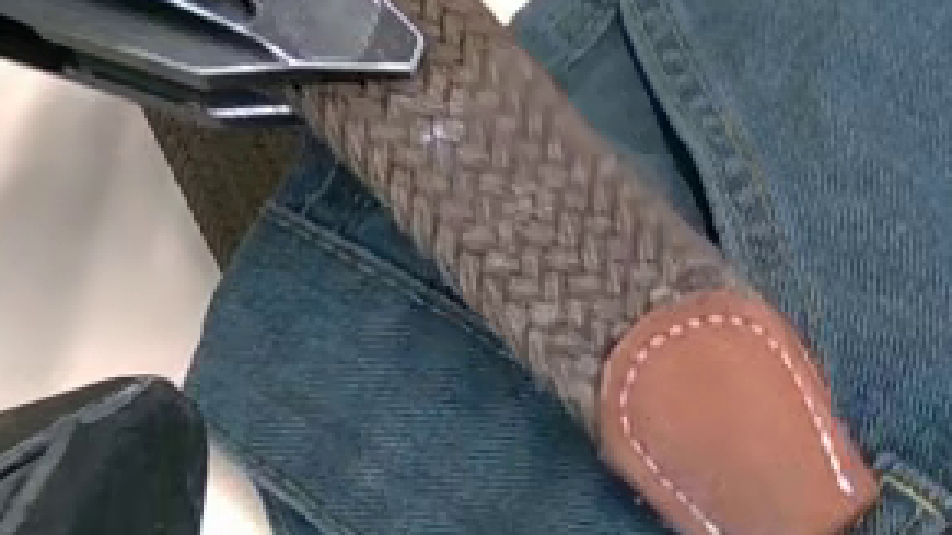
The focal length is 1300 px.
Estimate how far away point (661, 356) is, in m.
0.180
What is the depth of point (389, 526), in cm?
20.8
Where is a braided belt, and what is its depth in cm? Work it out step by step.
Position in the image: (474, 152)
Edges: (398, 221), (553, 84)
Size in the image = √((553 − 398)² + (221 − 84)²) = 207 px
Real size ≈ 3.1 cm
Distance from the camera = focal length × real size / size in the image = 1300 × 3.1 / 207 = 19.5 cm
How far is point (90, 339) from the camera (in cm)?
26.9
